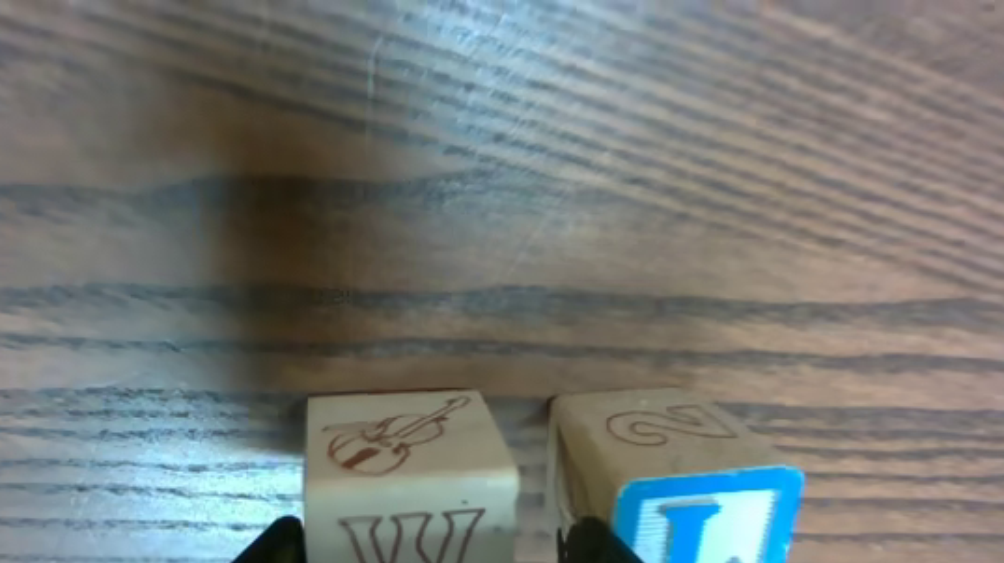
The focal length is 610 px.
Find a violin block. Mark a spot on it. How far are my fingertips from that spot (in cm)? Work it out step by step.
Where the fingertips would meet: at (422, 550), depth ≈ 9.5 cm
Violin block: at (413, 472), depth ≈ 8.3 cm
Ahead = object depth − fingertip depth = 8.3 − 9.5 = -1.2 cm
Right of the fingertips ≈ -0.1 cm
Down from the fingertips ≈ -1.5 cm
Distance = √(ahead² + right² + down²) = √((-1.2)² + (-0.1)² + (-1.5)²) = 1.9 cm
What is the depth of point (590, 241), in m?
0.10
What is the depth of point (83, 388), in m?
0.10
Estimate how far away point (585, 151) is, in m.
0.10
